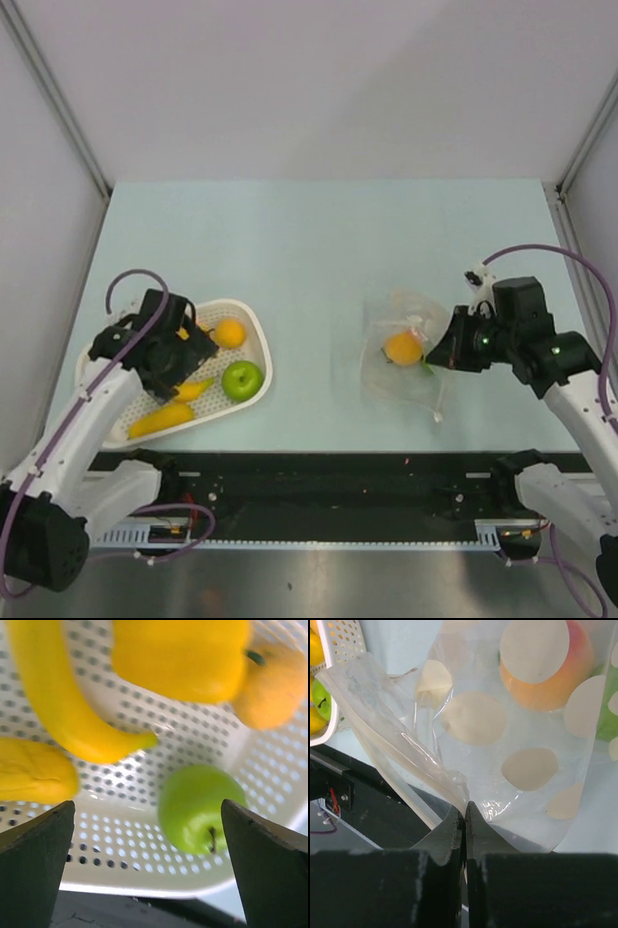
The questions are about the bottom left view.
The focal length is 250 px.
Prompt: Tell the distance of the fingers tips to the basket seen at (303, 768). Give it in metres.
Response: 0.144 m.

